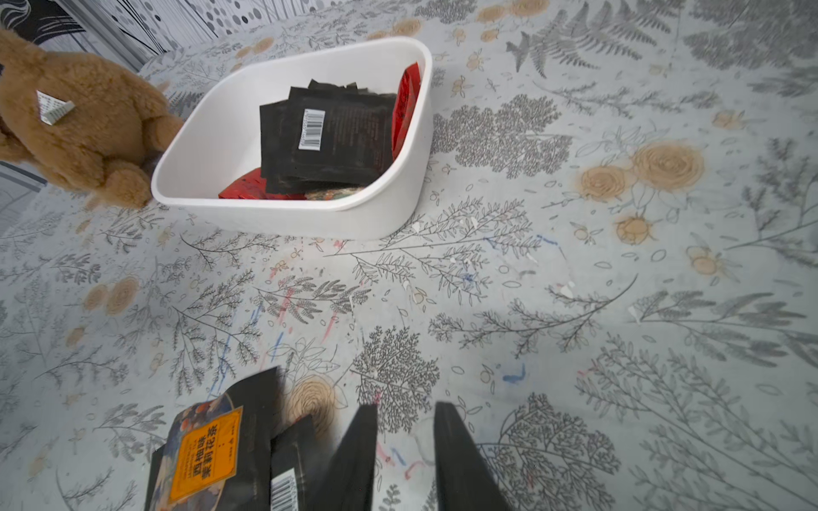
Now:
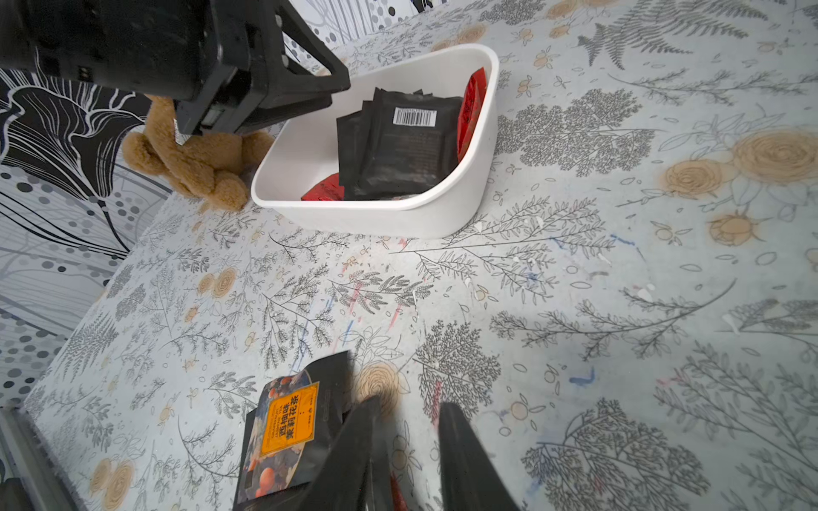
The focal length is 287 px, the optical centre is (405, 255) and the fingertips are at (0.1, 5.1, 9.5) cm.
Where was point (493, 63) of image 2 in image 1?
[426, 59]
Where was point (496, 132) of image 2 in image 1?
[431, 131]
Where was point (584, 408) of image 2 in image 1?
[517, 405]
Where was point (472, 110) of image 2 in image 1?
[406, 106]
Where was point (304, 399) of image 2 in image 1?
[224, 429]
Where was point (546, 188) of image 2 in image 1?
[479, 188]
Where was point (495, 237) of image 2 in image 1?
[433, 238]
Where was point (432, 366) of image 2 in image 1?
[371, 376]
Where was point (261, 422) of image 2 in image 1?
[170, 461]
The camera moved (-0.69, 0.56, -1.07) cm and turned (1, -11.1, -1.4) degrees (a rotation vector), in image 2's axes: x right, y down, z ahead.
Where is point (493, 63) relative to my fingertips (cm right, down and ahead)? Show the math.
In image 1: (426, 59)
Lens distortion: small
Without the rotation = (426, 59) rotated by (-1, 11.1, 1.4) degrees = (488, 61)
Shift in x = 488 - 493 = -5 px, too small to triangulate
Depth by eye ≈ 22.0 cm
Right of the camera ≈ 6.8 cm
Down from the camera ≈ -13.8 cm
From the fingertips = (right, down, depth) - fingertips = (6.8, -13.8, 22.0) - (0.1, 5.1, 9.5) = (6.7, -18.9, 12.5) cm
Between the fingers? no
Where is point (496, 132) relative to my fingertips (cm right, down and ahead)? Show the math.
In image 1: (431, 131)
Lens distortion: small
Without the rotation = (431, 131) rotated by (-1, 11.1, 1.4) degrees = (491, 134)
Shift in x = 491 - 496 = -5 px, too small to triangulate
Depth by eye ≈ 25.0 cm
Right of the camera ≈ 7.9 cm
Down from the camera ≈ -10.0 cm
From the fingertips = (right, down, depth) - fingertips = (7.9, -10.0, 25.0) - (0.1, 5.1, 9.5) = (7.8, -15.1, 15.5) cm
Between the fingers? no
